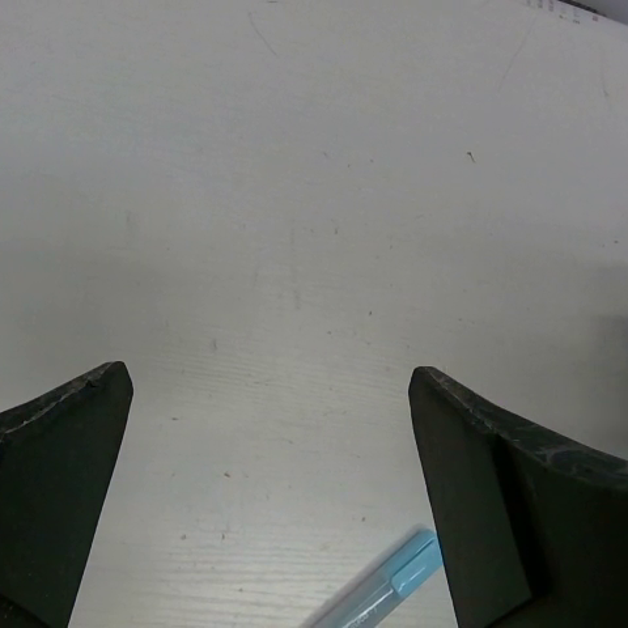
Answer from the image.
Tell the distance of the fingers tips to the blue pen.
about 0.236 metres
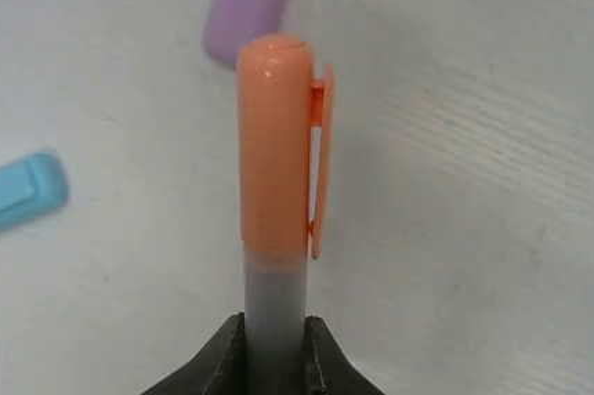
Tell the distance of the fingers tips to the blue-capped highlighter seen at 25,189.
about 0.138 metres
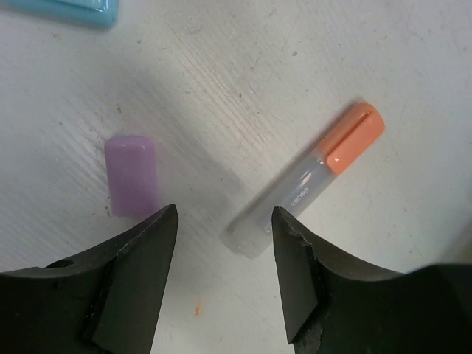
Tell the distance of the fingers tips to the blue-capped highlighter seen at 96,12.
about 0.106 metres
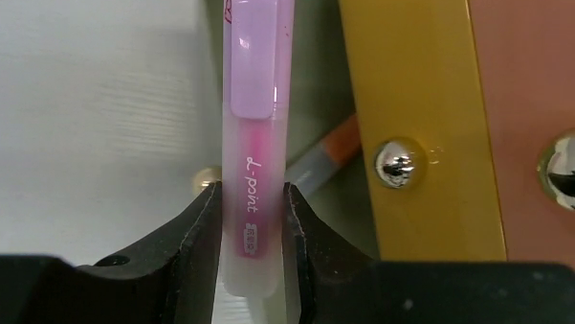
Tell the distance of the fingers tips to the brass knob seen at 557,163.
about 0.098 metres
